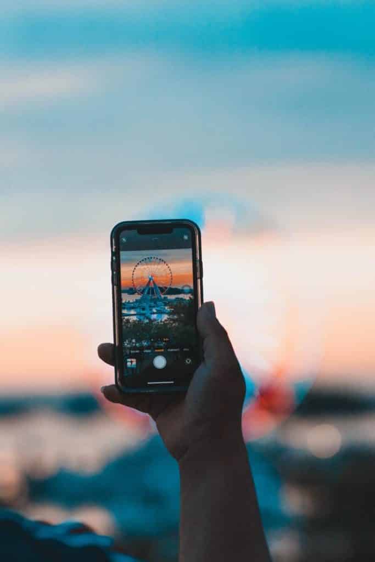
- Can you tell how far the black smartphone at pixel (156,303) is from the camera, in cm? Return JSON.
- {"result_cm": 103.9}
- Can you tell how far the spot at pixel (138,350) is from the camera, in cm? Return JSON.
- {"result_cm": 105.0}
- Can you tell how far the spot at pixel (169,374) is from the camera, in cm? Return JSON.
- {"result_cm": 102.1}
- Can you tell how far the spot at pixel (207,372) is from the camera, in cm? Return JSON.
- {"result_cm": 87.4}
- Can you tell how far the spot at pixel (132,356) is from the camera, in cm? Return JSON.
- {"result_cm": 105.1}
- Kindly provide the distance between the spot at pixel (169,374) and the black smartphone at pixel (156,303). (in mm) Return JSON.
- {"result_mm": 63}
